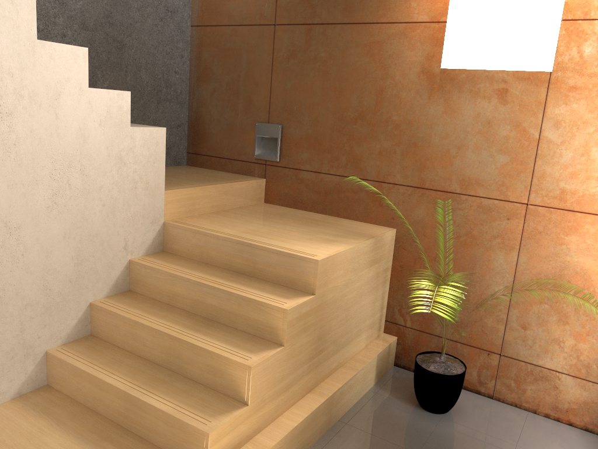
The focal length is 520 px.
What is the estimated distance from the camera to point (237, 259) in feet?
9.09

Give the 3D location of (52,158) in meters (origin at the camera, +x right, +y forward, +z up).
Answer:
(-1.13, 2.36, 0.30)

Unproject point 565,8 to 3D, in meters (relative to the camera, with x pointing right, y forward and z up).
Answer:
(1.37, 2.67, 1.11)

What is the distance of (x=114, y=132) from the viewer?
2623mm

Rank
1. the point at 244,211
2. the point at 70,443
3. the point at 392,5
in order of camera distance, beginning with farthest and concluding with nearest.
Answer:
the point at 244,211 → the point at 392,5 → the point at 70,443

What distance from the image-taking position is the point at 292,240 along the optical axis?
9.28 ft

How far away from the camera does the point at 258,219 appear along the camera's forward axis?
3.28 meters

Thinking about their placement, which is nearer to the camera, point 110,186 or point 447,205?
point 110,186

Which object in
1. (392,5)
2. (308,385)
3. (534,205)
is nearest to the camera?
(308,385)

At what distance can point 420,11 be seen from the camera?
3.06 meters

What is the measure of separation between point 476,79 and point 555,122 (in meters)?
0.49

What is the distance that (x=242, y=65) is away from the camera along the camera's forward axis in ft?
12.4

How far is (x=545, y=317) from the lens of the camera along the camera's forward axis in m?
2.93

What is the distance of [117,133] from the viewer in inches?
104

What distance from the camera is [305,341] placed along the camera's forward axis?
254cm

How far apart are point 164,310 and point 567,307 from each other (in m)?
2.18

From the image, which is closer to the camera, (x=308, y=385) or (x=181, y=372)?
(x=181, y=372)

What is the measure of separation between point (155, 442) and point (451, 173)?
215 centimetres

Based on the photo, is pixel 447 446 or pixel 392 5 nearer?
pixel 447 446

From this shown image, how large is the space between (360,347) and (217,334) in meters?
1.08

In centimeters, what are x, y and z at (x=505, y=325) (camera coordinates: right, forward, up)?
(122, 306, -59)

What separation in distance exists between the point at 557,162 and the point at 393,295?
4.19 ft

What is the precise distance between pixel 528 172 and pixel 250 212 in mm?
1718
